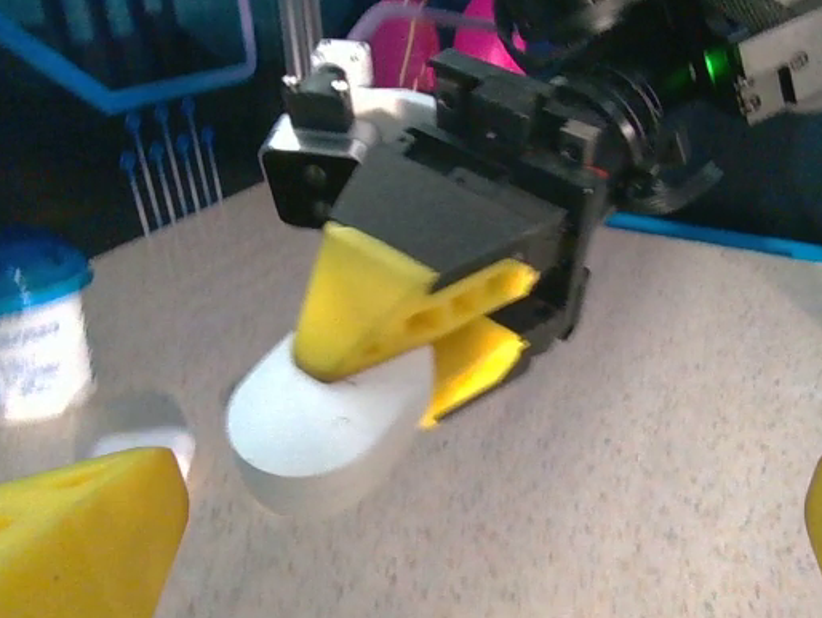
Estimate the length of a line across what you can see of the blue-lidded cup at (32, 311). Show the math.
Real size ≈ 13.1 cm
Endpoints: (32, 229), (32, 421)
Apparent size = 421 − 229 = 192 px
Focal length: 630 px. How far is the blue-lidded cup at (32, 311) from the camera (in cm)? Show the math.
Distance from the camera = focal length × real size / apparent size = 630 × 13.1 / 192 = 43.0 cm
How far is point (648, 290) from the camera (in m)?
0.58
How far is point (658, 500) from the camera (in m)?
0.36
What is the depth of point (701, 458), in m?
0.39
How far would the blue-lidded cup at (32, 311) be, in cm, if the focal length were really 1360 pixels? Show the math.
Distance from the camera = focal length × real size / apparent size = 1360 × 13.1 / 192 = 92.8 cm
